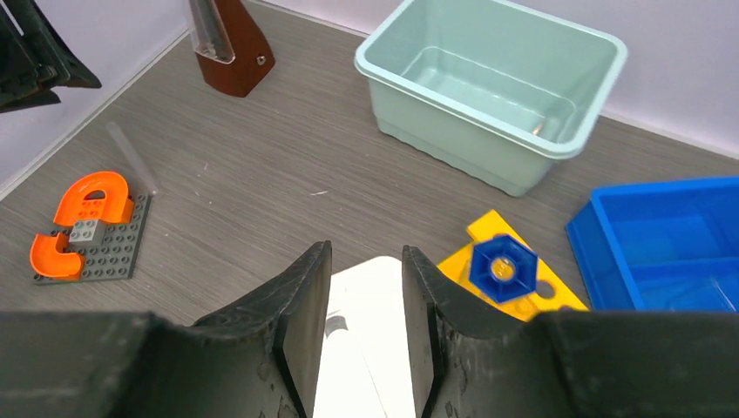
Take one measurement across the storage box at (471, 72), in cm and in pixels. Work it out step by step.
Actual span ≈ 28.8 cm
Edge pixels: (378, 28), (590, 129)
Span in the image = √((590 - 378)² + (129 - 28)²) = 235 px
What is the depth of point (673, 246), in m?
0.49
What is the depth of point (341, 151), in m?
0.58
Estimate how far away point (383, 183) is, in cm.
55.2
